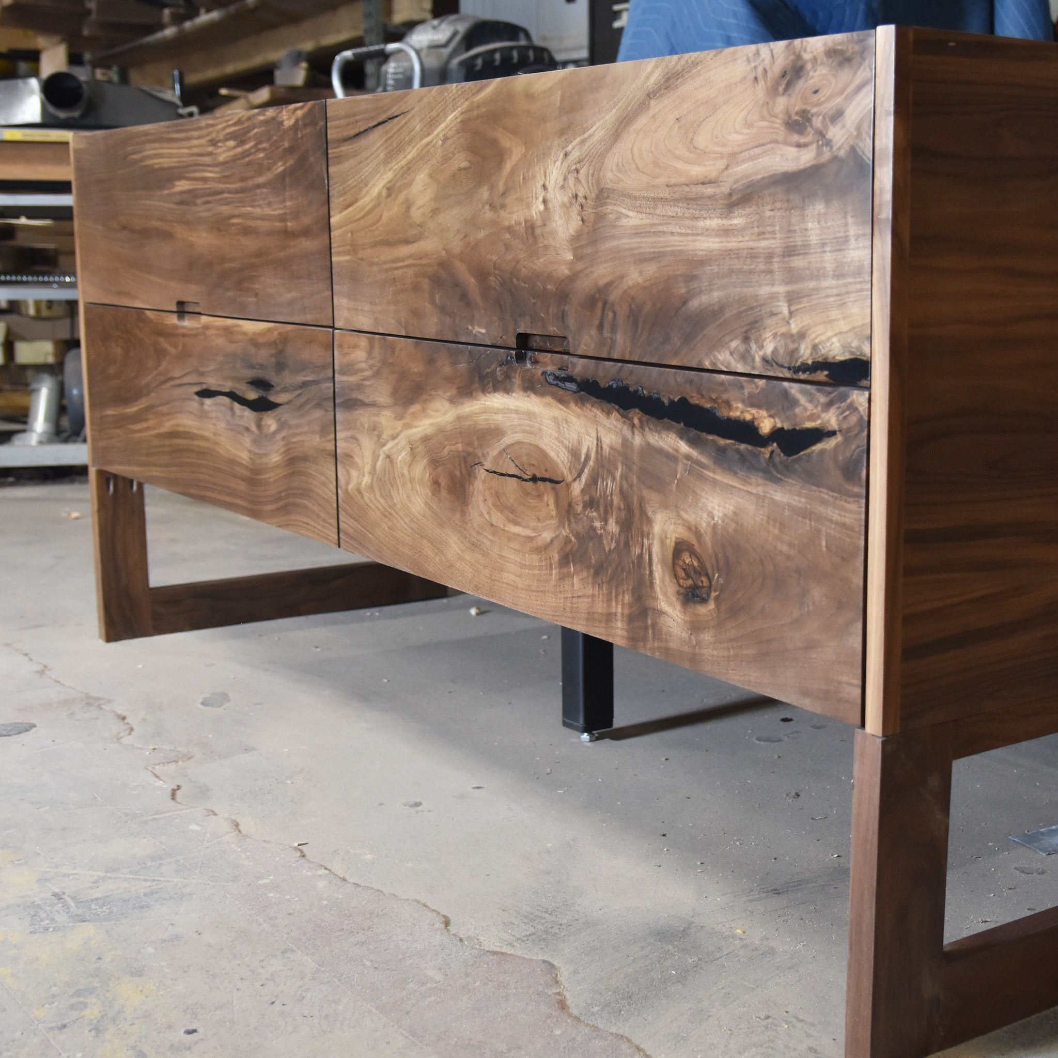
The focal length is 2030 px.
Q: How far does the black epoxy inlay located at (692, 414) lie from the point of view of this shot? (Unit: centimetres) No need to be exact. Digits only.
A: 192
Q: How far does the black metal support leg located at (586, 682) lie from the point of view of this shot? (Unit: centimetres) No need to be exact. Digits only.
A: 261
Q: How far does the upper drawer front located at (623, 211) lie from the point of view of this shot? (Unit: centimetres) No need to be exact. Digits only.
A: 196
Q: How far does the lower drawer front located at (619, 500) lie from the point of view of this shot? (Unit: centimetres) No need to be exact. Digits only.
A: 200
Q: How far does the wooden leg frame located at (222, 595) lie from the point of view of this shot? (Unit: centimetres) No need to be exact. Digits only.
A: 322
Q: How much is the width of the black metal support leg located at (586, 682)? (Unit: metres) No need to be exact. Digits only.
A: 0.07
